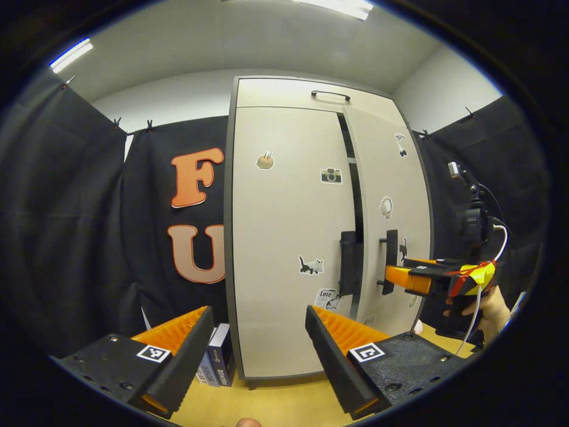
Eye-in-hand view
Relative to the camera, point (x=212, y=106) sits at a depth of 105.9 cm.
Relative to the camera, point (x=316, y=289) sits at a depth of 36.2 cm.
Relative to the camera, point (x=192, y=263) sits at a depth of 76.5 cm.
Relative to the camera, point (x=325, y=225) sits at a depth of 37.7 cm.
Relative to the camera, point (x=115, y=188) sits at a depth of 64.1 cm.
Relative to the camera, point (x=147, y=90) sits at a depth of 113.4 cm.
